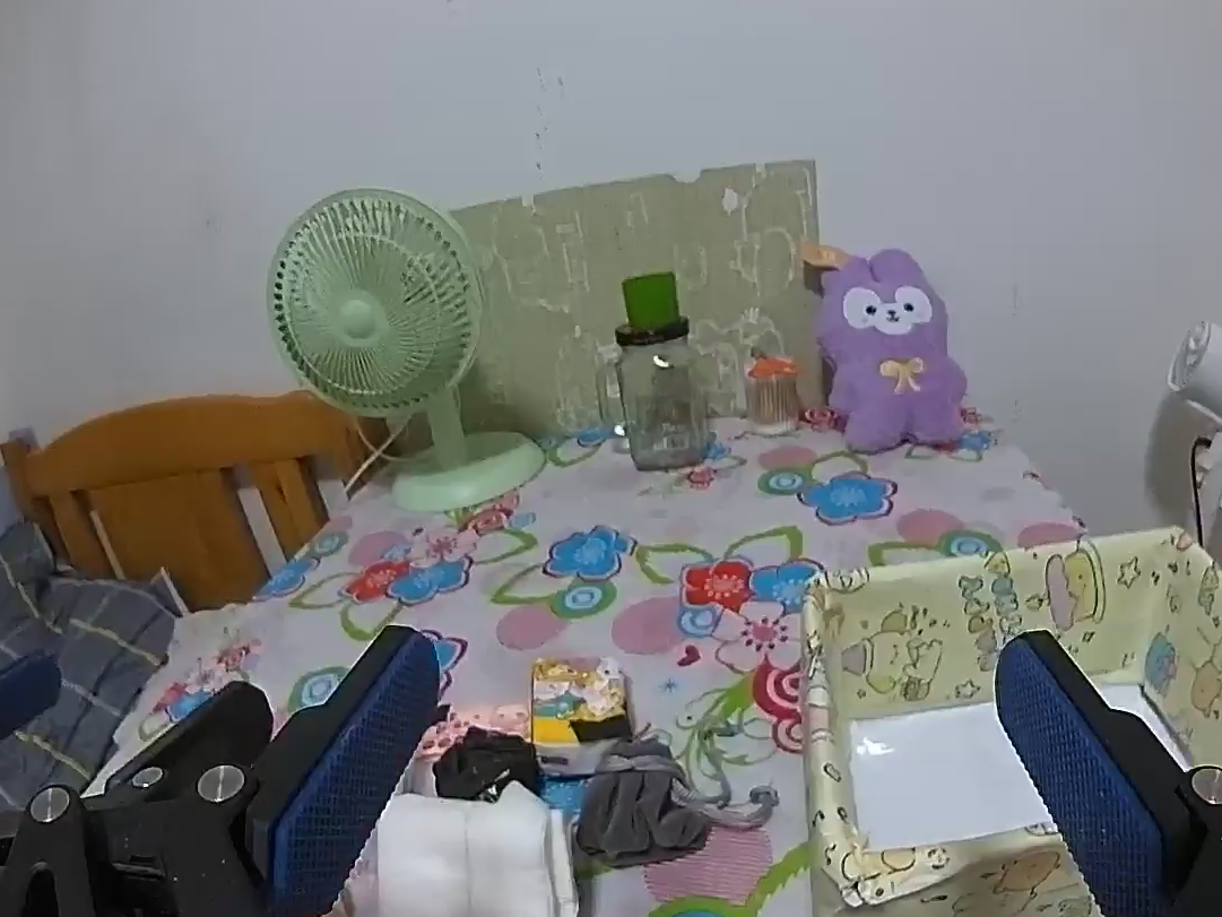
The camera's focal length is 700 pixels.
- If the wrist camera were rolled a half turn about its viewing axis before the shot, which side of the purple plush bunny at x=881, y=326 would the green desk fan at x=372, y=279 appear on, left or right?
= right
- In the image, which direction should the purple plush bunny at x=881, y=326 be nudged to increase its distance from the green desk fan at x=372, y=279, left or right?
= right
